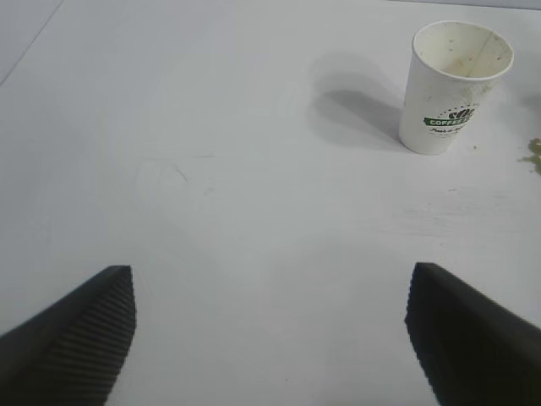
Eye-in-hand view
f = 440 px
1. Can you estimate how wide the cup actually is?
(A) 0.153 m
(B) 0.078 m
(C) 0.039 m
B
